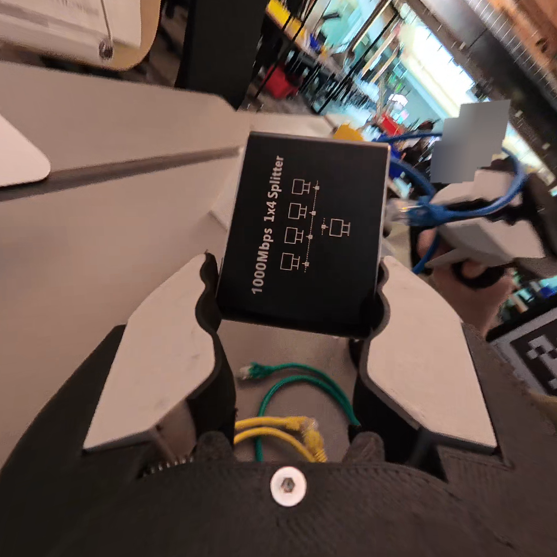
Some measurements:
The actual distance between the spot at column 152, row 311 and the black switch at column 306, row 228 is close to 6.3 cm.
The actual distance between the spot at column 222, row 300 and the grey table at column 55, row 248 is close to 22.4 cm.
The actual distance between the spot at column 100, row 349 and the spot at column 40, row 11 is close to 22.6 cm.
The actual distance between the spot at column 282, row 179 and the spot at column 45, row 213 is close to 26.0 cm.
